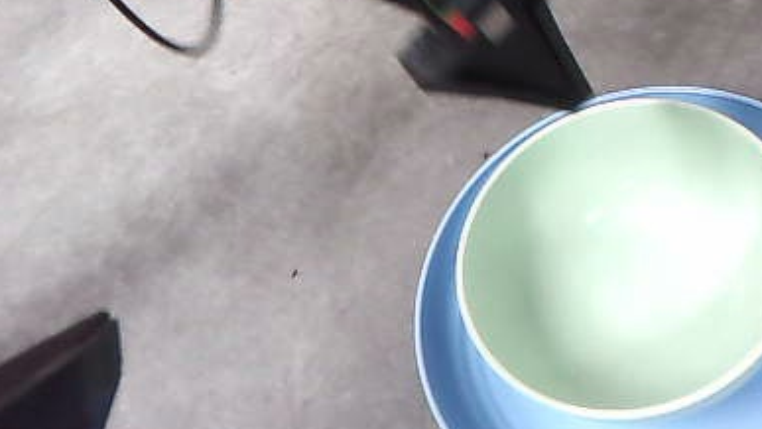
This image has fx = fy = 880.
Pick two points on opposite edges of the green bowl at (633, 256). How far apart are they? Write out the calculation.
True size ≈ 13.4 cm
Opposite edges: (557, 405), (706, 108)
Size in the image = √((706 - 557)² + (405 - 108)²) = 332 px
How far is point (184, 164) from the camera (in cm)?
56.3
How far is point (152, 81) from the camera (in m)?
0.629
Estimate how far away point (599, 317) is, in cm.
38.7
